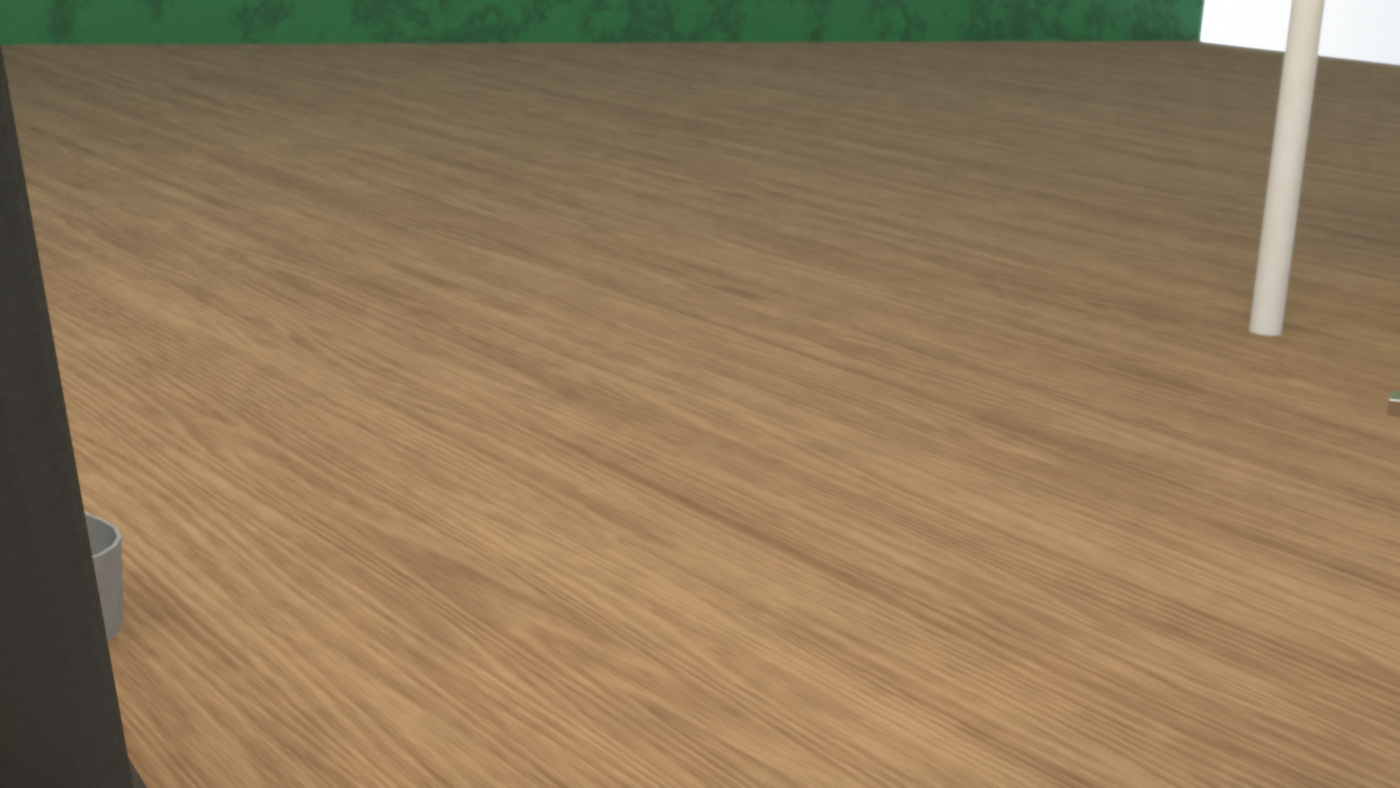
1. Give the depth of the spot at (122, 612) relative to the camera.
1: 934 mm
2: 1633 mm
1
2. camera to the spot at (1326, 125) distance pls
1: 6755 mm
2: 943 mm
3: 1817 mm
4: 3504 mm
4
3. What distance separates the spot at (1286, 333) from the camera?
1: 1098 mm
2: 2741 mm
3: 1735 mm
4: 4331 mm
3
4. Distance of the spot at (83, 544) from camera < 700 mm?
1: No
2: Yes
2
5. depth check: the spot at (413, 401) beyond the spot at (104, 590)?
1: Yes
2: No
1
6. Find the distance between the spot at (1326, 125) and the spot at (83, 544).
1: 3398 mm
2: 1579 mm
1
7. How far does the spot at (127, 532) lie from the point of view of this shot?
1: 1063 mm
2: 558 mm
1
